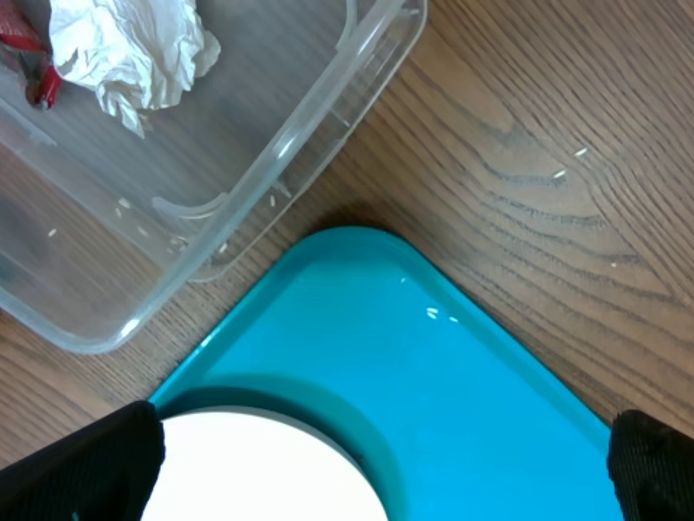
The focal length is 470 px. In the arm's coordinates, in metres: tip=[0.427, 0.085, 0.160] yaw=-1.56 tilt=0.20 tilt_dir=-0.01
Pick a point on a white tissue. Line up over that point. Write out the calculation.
White tissue: pixel (133, 48)
Going straight down, the gripper lands at: (386, 249)
Gap right in the picture ≈ -0.102 m
Gap up in the picture ≈ 0.092 m
Picture right, in the arm's axes = (cos(yaw), sin(yaw)) = (cos(-1.56), sin(-1.56)) = (0.011, -1.000)
Picture up, in the arm's axes = (-sin(yaw), cos(yaw)) = (1.000, 0.011)
Move = gap right × picture right + gap up × picture up = -0.102 × (0.011, -1.000) + 0.092 × (1.000, 0.011) = (0.091, 0.103) m
Goal = tip + move = (0.427, 0.085) + (0.091, 0.103) = (0.518, 0.188) m
Length of the move = √(0.091² + 0.103²) = 0.137 m
Lined up before moving (within 0.02 m)? 0.137 ≥ 0.02, so no
